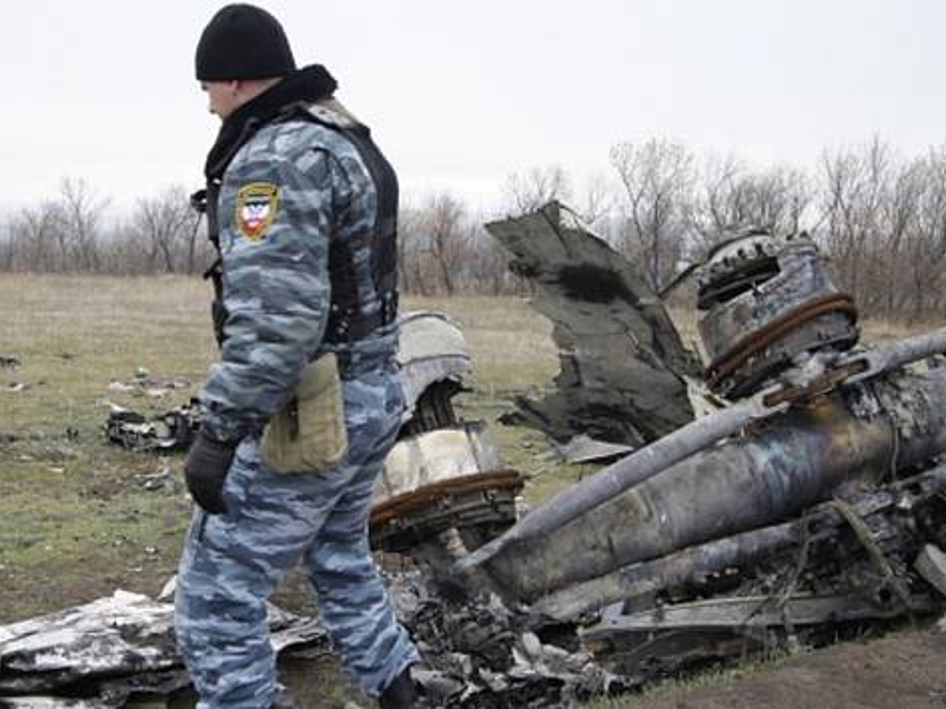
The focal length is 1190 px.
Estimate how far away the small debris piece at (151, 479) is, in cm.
863.3
